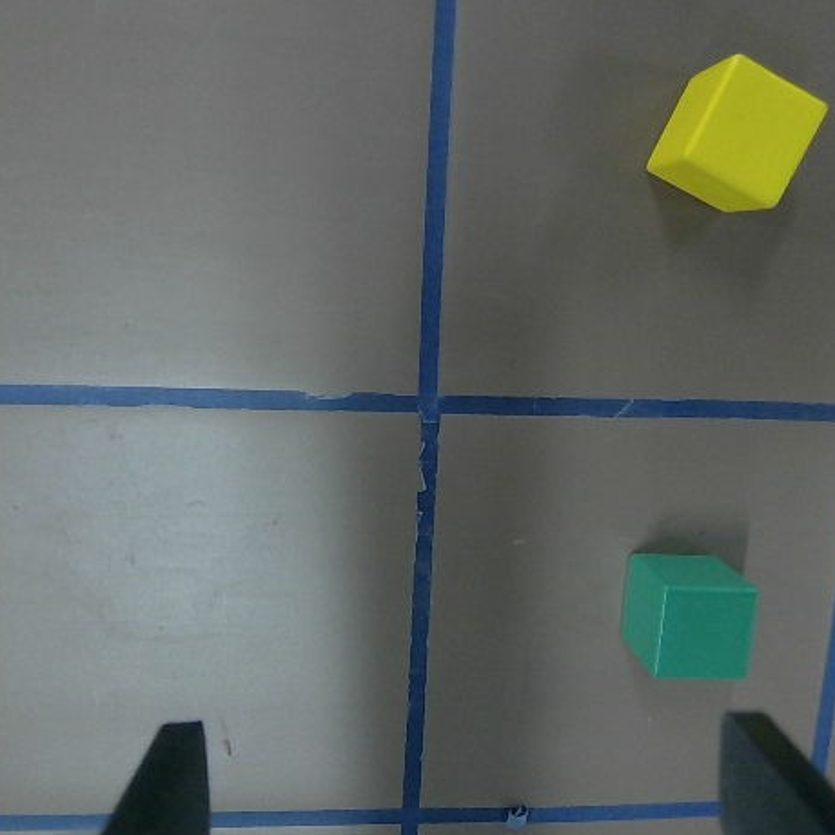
Question: How wide should I open the fingers to get around the green cube?
[1] 67 millimetres
[2] 37 millimetres
[3] 21 millimetres
Answer: 1

